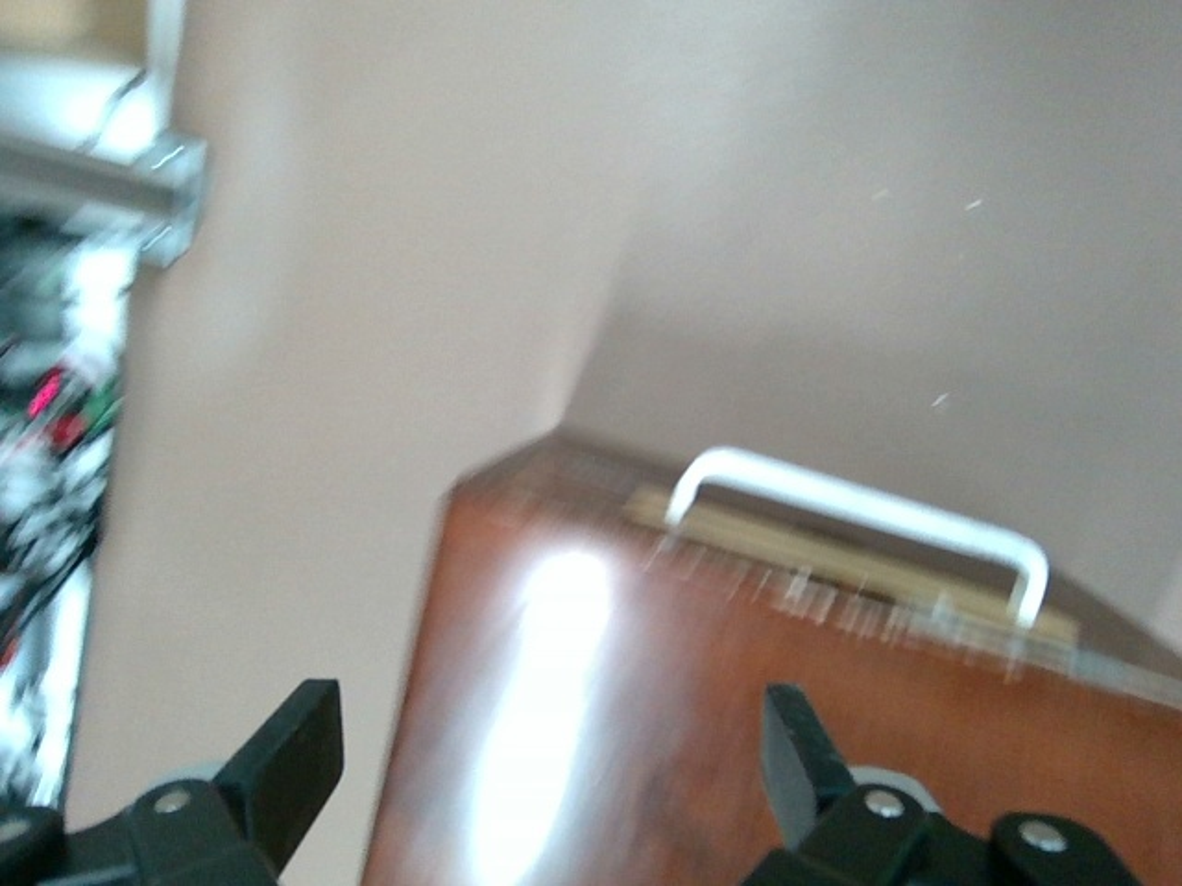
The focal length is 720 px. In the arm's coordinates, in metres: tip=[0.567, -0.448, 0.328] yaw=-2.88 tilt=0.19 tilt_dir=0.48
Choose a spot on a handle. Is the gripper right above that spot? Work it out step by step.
Handle: pixel (724, 466)
Where the gripper would land: (629, 566)
Gap right in the image ~ 0.036 m
Gap up in the image ~ 0.032 m
Image right, in the arm's axes = (cos(yaw), sin(yaw)) = (cos(-2.88), sin(-2.88)) = (-0.966, -0.259)
Image up, in the arm's axes = (-sin(yaw), cos(yaw)) = (0.259, -0.966)
Move = gap right * image right + gap up * image up = 0.036 * (-0.966, -0.259) + 0.032 * (0.259, -0.966) = (-0.026, -0.040) m
Goal = tip + move = (0.567, -0.448) + (-0.026, -0.040) = (0.541, -0.488) m
Length of the move = sqrt((-0.026)**2 + (-0.040)**2) = 0.048 m
Lined up (within 0.02 m)? 0.048 >= 0.02, so no
